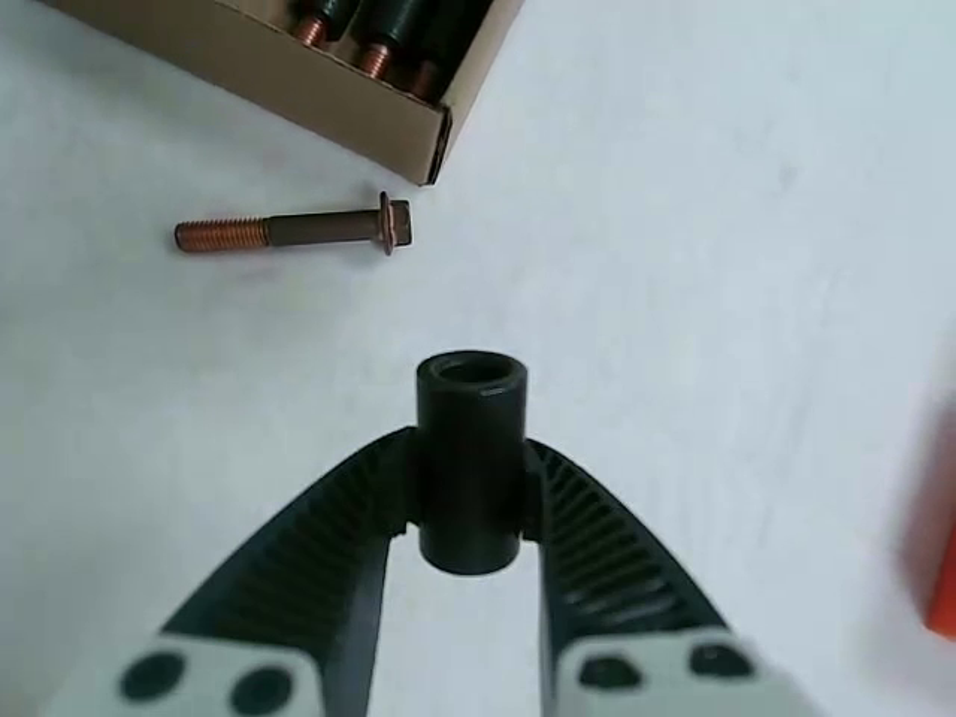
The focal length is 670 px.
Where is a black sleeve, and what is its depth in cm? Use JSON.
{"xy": [468, 456], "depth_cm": 12.3}
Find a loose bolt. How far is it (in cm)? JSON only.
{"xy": [298, 229], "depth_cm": 21.8}
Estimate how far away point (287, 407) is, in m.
0.220
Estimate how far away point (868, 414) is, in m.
0.255
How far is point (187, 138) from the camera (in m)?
0.227
